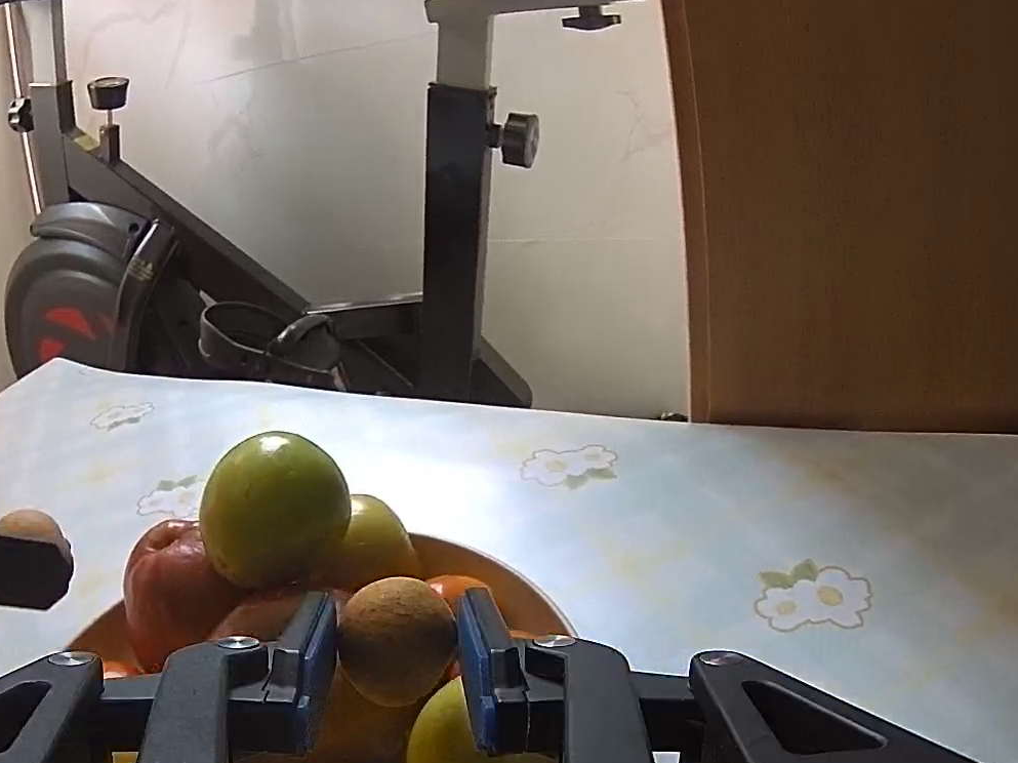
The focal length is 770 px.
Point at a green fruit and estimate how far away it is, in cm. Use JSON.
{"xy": [275, 510], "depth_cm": 21.7}
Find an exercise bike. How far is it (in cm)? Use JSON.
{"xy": [121, 278], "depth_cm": 95.3}
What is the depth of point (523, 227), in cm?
101.2
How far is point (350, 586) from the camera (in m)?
0.23
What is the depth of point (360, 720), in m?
0.19
